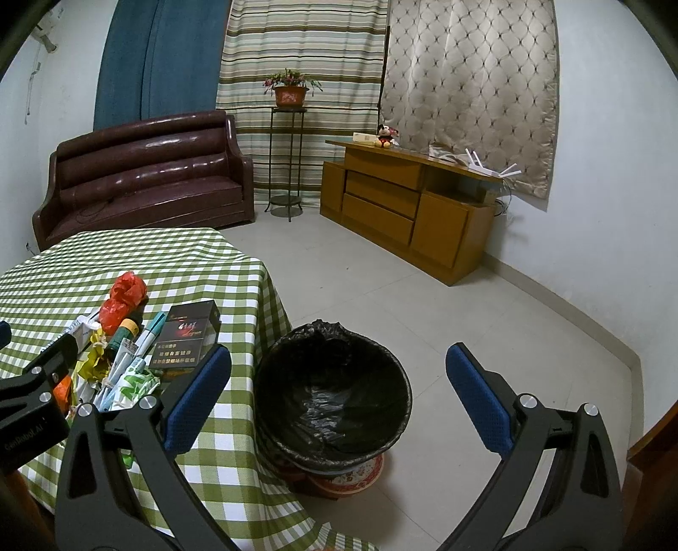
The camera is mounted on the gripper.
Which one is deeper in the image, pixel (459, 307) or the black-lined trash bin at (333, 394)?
Pixel (459, 307).

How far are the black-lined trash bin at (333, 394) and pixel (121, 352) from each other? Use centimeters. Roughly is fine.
33 cm.

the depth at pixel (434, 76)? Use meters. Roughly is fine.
1.48 m.

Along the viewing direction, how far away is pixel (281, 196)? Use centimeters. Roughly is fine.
225 cm.

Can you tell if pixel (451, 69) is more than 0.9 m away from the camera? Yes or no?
Yes.

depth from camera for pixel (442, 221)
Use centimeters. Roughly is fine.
136 cm.

